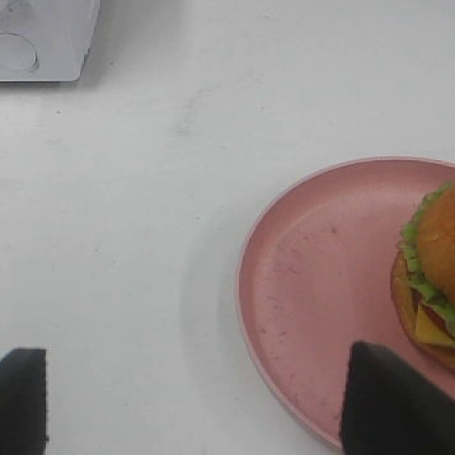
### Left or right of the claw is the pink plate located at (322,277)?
Right

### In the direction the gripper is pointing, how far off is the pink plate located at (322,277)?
Roughly 26.0 centimetres

